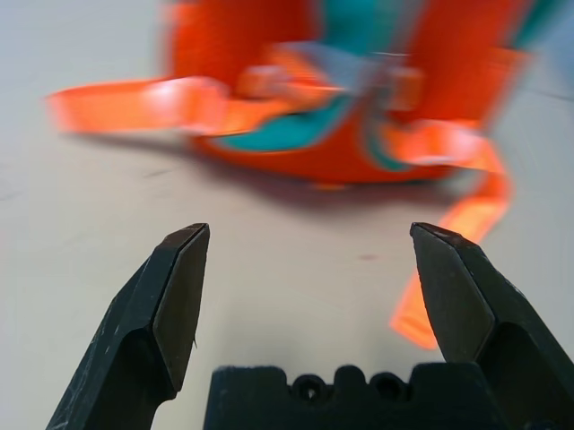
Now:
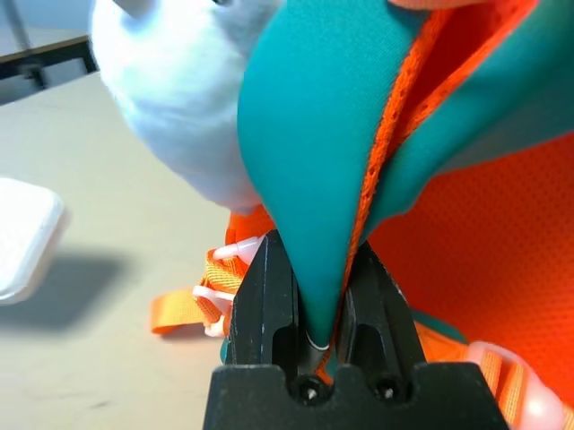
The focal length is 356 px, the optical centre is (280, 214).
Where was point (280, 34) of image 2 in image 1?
out of view
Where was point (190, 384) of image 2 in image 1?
[86, 171]
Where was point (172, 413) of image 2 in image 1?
[67, 190]
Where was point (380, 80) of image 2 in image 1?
out of view
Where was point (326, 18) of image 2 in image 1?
out of view
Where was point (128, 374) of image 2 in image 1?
[18, 160]
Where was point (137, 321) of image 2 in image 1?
[27, 119]
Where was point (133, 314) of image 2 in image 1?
[21, 114]
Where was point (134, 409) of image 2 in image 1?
[27, 186]
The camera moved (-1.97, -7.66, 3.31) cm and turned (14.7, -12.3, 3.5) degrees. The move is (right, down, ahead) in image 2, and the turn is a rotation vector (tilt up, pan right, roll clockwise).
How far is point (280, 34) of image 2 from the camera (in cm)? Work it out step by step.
Same point in image 1: out of view, so can't triangulate
Depth ≈ 7.1 cm
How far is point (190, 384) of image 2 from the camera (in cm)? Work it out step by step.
Same point in image 1: (86, 171)
Lens distortion: small
With the camera's turn undone = (86, 171) rotated by (-14.7, 12.3, -3.5) degrees = (176, 272)
Parallax in y = 272 − 384 = -112 px
Pixels from centre = 272 − 214 = 58 px
Depth = (focal length × move down − pixels from centre × move ahead) / parallax = (356 × (-7.66) − 58 × 3.31) / (-112) = (-2726.96 − 191.98) / (-112) = -2918.94 / (-112) = 26.1 cm
